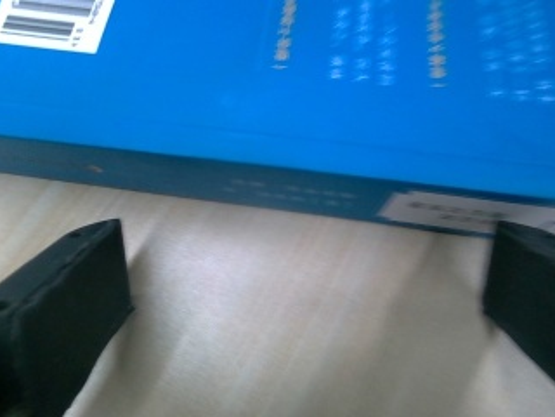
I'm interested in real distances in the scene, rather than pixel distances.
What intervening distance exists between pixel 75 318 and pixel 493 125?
9.9cm

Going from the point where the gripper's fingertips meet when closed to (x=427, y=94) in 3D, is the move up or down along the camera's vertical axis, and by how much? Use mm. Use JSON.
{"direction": "up", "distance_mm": 35}

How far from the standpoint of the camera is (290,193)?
91 mm

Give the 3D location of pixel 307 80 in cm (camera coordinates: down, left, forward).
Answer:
(-2.8, -0.7, 8.3)

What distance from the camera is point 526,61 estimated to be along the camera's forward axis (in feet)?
0.328

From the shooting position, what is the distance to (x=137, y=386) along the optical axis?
10.0 centimetres

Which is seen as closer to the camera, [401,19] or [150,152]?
[150,152]

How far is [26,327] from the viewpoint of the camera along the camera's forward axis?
0.179ft

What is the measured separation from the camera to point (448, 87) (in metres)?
0.095

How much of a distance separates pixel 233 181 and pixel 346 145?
27mm

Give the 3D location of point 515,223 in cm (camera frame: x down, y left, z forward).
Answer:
(0.3, -5.6, 8.9)

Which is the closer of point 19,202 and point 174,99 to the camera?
point 174,99

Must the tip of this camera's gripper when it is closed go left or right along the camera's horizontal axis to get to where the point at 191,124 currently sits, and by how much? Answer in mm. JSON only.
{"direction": "left", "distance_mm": 25}

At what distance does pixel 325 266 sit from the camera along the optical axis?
115 mm

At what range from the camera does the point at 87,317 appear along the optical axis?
0.070 m

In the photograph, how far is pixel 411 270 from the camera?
116 mm

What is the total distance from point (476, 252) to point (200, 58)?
0.324 feet

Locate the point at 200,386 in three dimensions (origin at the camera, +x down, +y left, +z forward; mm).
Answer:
(48, 21, 101)

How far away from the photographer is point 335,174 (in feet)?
0.281

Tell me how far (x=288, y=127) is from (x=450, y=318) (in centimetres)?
7.5

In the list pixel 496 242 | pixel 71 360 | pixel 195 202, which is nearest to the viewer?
pixel 71 360

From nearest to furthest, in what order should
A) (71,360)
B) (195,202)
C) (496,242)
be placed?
(71,360), (496,242), (195,202)

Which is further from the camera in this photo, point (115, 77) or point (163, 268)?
point (163, 268)

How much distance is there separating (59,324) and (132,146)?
3.7 cm

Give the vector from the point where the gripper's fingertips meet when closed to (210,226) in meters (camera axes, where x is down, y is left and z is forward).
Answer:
(-0.001, 0.027, 0.001)

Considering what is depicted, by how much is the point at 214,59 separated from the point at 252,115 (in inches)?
0.68

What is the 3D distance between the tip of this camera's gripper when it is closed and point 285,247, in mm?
8
